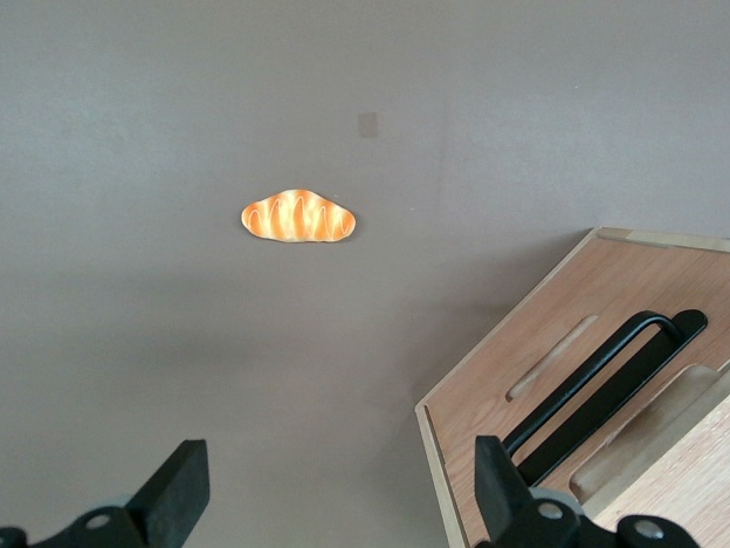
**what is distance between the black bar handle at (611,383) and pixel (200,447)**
Straight line: 32.0 centimetres.

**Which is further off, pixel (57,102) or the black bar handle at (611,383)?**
Pixel (57,102).

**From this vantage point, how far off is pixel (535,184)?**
56.3 centimetres, roughly.

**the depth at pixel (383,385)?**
It's about 60.5 centimetres away.

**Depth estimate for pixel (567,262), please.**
I'd say 55.6 centimetres.

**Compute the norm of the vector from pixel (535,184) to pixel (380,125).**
Roughly 20.5 centimetres.

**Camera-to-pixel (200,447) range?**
Pixel (200,447) sits about 14.0 centimetres away.

